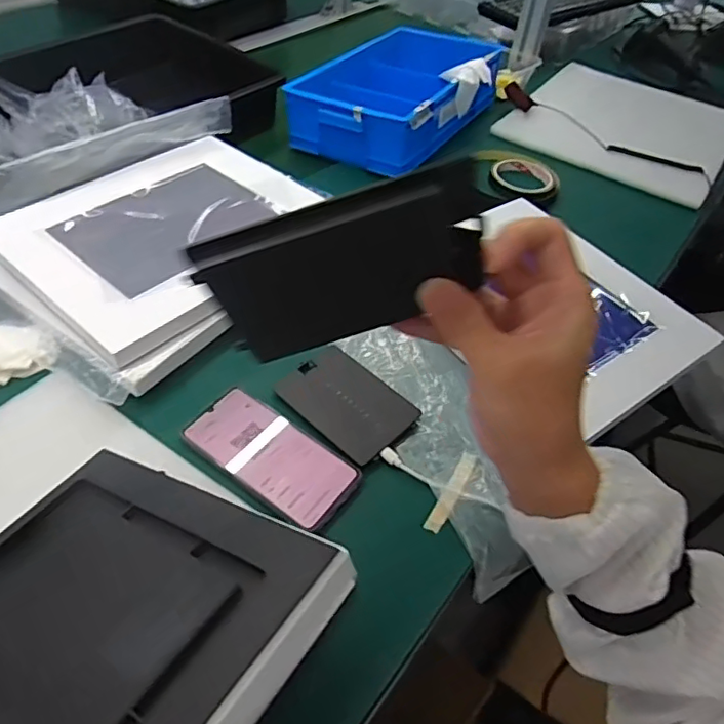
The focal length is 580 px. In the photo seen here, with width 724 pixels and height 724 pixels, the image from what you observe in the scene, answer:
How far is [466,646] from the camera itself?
2.643 feet

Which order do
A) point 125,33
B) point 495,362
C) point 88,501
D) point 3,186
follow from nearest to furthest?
point 495,362, point 88,501, point 3,186, point 125,33

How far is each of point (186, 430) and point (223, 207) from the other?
27.5cm

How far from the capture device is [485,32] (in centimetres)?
114.6

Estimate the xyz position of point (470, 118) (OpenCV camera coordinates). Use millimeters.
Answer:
(165, -372, 886)

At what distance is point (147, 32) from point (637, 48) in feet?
2.979

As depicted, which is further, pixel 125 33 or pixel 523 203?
pixel 125 33

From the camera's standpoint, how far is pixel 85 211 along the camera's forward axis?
2.064ft

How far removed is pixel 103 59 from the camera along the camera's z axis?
0.890 metres

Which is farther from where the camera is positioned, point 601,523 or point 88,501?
point 88,501

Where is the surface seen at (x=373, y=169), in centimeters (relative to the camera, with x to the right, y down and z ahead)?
(1.6, -26.7, 80.6)

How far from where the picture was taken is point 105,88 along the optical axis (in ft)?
2.289

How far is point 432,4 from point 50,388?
1.097 metres

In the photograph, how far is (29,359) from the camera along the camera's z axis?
1.690ft

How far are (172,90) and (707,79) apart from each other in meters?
0.905

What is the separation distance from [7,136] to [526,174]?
0.661m

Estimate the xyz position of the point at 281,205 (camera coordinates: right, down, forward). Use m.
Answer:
(-0.091, -0.176, 0.653)

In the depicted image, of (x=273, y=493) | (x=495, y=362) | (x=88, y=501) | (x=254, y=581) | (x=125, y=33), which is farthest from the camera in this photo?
(x=125, y=33)

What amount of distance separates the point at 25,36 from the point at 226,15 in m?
0.469

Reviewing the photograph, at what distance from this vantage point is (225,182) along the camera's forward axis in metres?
0.674

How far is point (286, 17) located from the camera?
1.143m

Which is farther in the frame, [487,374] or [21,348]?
[21,348]

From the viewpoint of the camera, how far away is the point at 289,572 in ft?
0.997
